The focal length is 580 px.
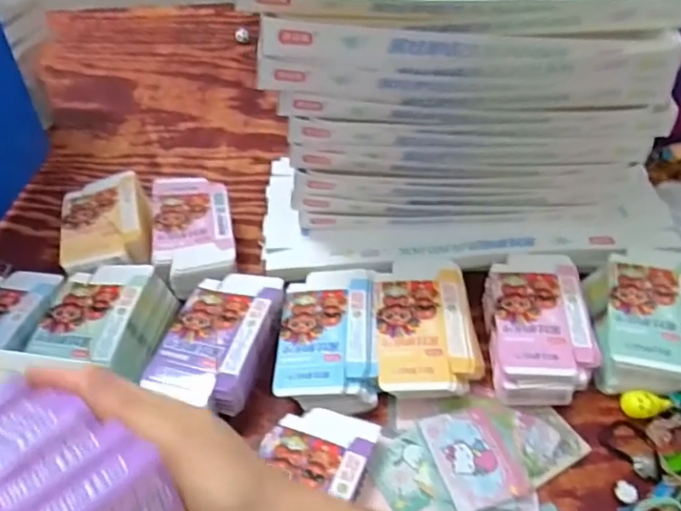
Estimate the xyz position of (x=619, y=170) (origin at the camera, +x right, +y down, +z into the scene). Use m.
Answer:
(0.266, -0.082, 0.557)

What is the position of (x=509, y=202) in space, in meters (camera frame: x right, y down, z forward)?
(0.176, -0.055, 0.608)

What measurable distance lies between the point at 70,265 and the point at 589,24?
543 millimetres

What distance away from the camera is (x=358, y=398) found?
52.6 cm

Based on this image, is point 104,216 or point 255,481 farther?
point 104,216

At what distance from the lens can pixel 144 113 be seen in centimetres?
89.1

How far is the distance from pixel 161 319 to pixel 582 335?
0.414m

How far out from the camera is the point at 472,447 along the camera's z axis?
0.507m

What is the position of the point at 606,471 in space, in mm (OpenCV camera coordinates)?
(228, 185, 500)

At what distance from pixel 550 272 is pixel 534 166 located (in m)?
0.110

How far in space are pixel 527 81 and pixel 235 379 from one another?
35.7 cm

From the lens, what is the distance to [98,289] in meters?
0.589

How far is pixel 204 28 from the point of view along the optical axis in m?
1.070

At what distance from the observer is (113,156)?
83.3 centimetres

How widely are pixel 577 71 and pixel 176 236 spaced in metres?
0.426

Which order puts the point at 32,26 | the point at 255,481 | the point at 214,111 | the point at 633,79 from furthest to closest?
the point at 214,111 → the point at 32,26 → the point at 633,79 → the point at 255,481

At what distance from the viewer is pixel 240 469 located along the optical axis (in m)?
0.264

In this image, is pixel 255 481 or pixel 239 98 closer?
pixel 255 481

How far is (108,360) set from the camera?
532mm

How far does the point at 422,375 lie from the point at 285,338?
13.3cm

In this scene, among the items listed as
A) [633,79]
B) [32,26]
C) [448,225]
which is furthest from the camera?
[32,26]

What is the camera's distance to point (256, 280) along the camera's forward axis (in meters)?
0.590

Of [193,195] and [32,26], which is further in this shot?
[32,26]
